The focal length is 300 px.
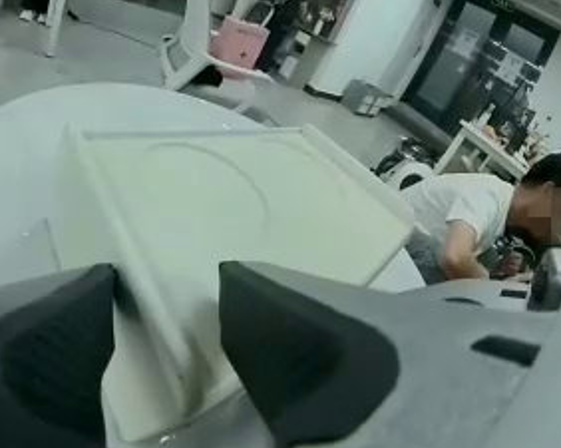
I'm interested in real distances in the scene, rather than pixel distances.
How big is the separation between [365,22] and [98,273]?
4.43 m

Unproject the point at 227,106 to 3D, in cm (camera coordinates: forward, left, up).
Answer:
(114.6, 19.3, 46.3)

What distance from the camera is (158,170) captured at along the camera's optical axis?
129 mm

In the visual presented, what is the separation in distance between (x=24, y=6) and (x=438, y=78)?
664.3 centimetres

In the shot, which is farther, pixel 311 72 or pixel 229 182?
pixel 311 72

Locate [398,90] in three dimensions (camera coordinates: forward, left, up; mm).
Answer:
(5515, -2348, 2299)

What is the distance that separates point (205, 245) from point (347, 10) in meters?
4.13

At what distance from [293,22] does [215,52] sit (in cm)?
258.7

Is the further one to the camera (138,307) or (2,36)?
(2,36)

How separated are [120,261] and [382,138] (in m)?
4.33

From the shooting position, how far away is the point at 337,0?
322.1 cm

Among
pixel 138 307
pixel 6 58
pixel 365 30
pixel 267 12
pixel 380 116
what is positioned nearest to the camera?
pixel 138 307

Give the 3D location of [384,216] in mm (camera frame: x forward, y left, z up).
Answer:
(218, -70, 3)

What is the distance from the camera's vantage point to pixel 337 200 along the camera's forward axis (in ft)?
0.65

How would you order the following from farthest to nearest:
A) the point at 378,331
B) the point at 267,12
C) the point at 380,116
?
1. the point at 380,116
2. the point at 267,12
3. the point at 378,331

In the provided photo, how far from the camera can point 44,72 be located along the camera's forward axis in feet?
3.98

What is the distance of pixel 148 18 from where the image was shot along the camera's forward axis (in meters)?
2.50

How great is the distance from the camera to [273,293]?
0.293 ft

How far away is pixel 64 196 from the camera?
115 mm

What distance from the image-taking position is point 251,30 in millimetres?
1140

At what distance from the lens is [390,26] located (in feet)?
13.00

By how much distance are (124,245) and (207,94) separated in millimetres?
1123

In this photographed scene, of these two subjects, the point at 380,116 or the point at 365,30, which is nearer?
the point at 365,30
